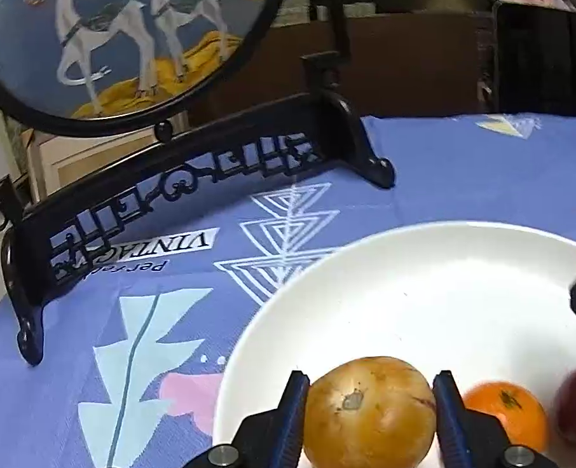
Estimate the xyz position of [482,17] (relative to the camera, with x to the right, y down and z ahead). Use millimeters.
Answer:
(493, -625, 867)

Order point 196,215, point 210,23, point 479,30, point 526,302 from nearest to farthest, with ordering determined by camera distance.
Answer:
point 526,302 → point 210,23 → point 196,215 → point 479,30

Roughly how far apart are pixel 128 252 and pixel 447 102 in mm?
947

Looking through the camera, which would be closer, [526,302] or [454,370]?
[454,370]

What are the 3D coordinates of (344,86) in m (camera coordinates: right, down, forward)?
(0.142, -0.412, 1.029)

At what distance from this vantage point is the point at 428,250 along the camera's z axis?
244 mm

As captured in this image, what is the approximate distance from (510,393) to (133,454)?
20.0 centimetres

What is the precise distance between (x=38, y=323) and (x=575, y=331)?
42.2 centimetres

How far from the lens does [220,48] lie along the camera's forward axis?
12.89 inches

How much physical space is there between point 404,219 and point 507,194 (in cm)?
11.0

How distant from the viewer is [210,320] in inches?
10.48

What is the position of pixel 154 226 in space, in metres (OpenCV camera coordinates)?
(-0.136, -0.010, 0.382)

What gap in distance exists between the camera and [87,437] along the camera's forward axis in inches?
7.95

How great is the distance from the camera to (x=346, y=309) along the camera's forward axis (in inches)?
8.96

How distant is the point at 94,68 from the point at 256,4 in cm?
15.3

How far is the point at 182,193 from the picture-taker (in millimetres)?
378

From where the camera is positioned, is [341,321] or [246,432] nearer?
[246,432]

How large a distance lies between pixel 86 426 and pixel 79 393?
3.2 cm

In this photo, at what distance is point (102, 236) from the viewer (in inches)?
13.68

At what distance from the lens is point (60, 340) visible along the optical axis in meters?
0.29

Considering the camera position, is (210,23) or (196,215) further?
(196,215)

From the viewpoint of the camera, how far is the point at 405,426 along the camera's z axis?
0.09 meters

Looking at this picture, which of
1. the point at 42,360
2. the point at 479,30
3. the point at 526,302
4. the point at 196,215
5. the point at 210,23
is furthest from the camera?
the point at 479,30
